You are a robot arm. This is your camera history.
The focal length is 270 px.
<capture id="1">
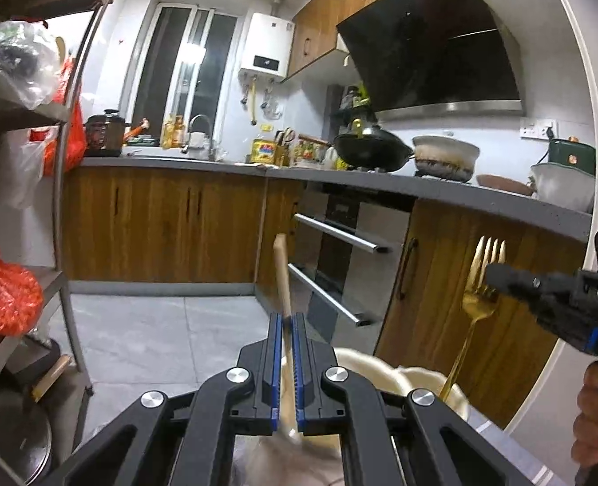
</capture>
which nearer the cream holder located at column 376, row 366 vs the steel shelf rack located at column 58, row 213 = the cream holder
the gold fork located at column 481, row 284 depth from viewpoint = 15.4 centimetres
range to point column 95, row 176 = 110.1 centimetres
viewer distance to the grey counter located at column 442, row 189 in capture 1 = 49.9 centimetres
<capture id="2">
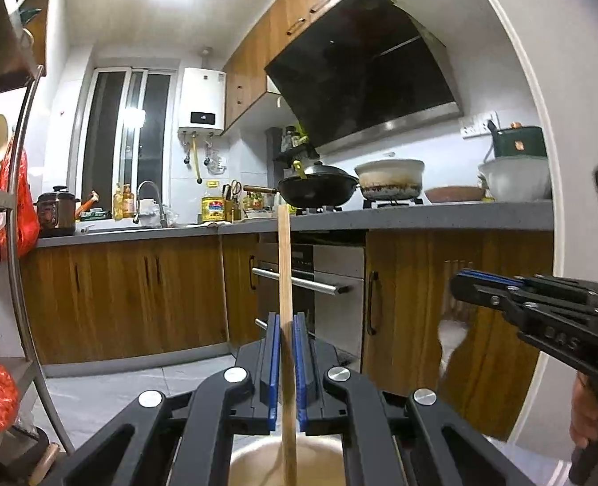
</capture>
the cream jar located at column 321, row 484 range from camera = 11.0 centimetres
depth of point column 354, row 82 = 105.9 centimetres
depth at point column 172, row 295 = 134.9 centimetres
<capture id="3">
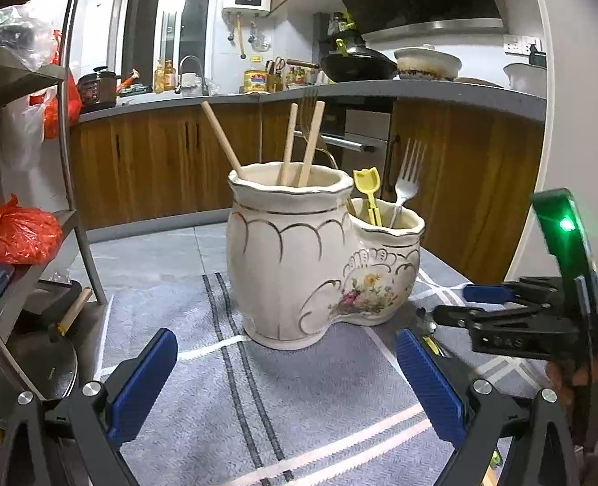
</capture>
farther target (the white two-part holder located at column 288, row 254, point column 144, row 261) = point column 144, row 261
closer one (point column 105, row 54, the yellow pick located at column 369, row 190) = the yellow pick located at column 369, row 190
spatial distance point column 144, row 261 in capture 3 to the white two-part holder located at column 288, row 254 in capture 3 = 131.8 centimetres
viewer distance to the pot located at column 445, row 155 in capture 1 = 73.4 centimetres
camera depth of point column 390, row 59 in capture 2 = 86.8 centimetres
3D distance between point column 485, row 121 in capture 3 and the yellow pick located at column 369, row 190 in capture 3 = 35.8 centimetres
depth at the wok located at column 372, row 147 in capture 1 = 104.0 centimetres
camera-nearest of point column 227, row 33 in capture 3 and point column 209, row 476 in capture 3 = point column 209, row 476 in capture 3
